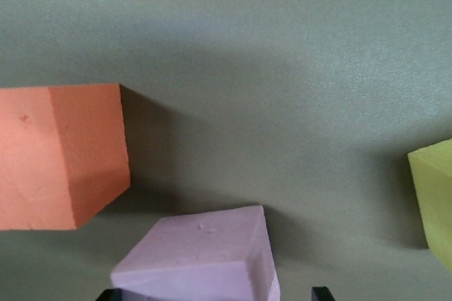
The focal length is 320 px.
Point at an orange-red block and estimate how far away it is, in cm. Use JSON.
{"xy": [50, 159], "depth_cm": 12.4}
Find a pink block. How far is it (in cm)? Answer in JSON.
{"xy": [197, 281], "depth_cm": 13.4}
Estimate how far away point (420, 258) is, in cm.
18.9
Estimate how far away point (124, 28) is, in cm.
16.3
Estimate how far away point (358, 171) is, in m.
0.18
